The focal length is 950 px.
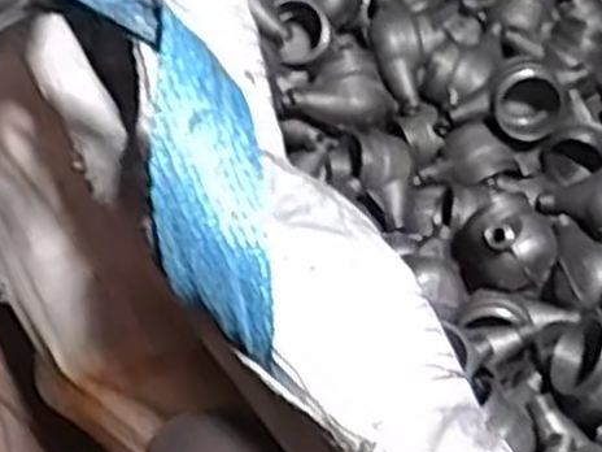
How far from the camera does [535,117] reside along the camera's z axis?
3.662 feet

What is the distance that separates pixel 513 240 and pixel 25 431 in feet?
1.722

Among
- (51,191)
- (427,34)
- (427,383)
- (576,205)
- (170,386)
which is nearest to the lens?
(427,383)

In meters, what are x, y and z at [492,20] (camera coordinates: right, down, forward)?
(0.247, -0.263, 1.213)

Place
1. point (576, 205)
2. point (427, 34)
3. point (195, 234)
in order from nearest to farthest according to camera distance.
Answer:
point (195, 234) → point (576, 205) → point (427, 34)

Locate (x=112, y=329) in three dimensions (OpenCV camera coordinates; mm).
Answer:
(-145, 81, 764)

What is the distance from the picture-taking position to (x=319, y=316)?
2.098 feet

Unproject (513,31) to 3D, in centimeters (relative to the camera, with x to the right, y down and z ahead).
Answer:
(26.6, -24.2, 118.0)

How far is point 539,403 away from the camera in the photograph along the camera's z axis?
0.862 meters

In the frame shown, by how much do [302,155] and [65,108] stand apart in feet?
1.431

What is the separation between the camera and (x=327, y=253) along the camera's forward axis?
65.8 cm

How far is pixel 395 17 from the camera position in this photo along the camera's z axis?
114.0 centimetres

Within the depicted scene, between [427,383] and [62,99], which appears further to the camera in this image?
[62,99]

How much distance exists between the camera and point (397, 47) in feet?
3.763

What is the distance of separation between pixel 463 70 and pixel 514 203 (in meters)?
0.239

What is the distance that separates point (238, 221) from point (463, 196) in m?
0.590

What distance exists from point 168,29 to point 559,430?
526 millimetres

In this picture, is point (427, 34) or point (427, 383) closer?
point (427, 383)

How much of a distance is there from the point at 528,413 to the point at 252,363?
1.382ft

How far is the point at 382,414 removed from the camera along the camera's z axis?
0.607 meters

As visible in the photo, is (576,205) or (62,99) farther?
(576,205)

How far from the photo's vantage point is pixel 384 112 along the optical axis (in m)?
1.123

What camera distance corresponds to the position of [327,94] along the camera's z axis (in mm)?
1089
